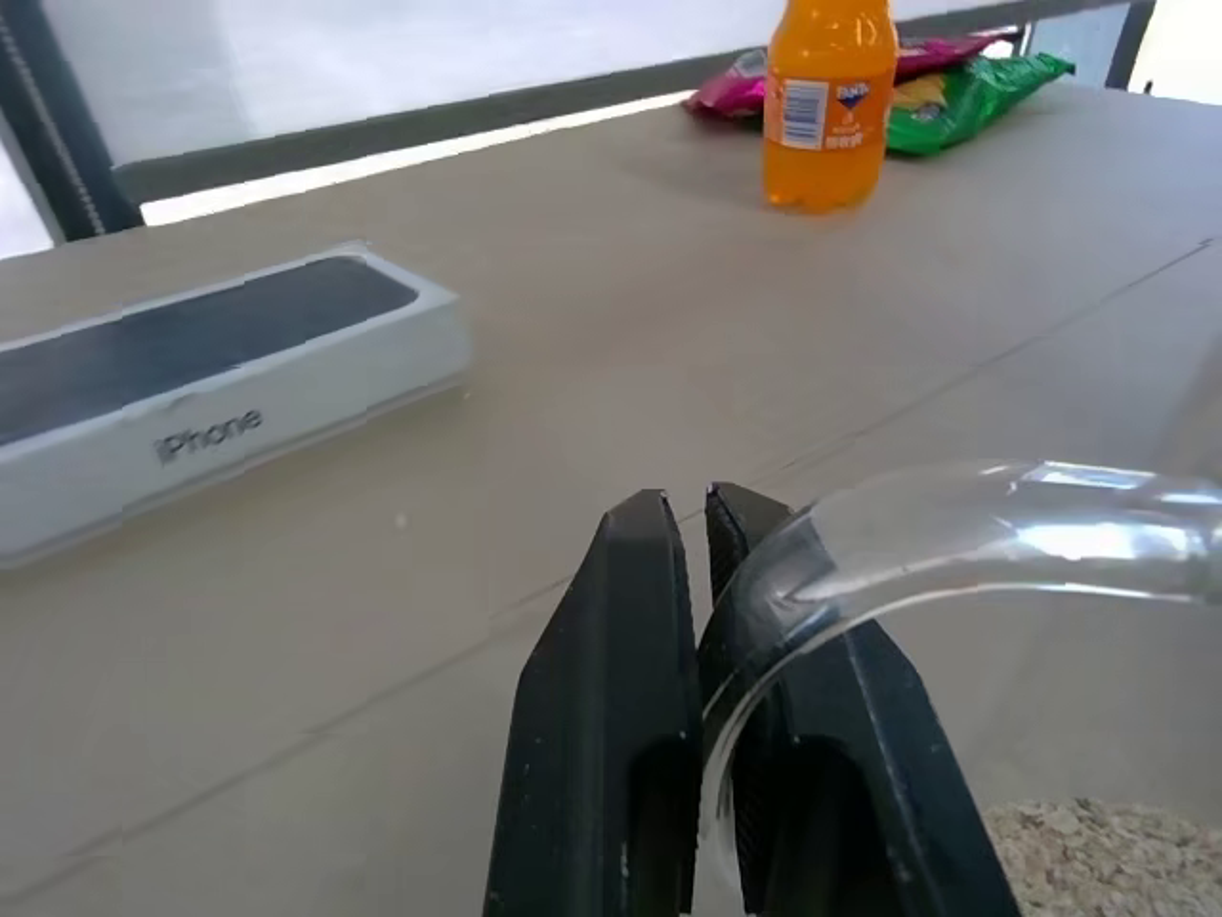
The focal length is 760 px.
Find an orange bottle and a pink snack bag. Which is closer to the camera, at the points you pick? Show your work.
Orange bottle: at (831, 100), depth ≈ 36.9 cm
Pink snack bag: at (736, 88), depth ≈ 53.0 cm
Comparison: 36.9 < 53.0
Closer: orange bottle
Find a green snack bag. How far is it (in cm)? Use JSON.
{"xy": [976, 81], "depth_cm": 49.8}
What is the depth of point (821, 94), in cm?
36.9
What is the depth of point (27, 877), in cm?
14.4
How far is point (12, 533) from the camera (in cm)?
20.4
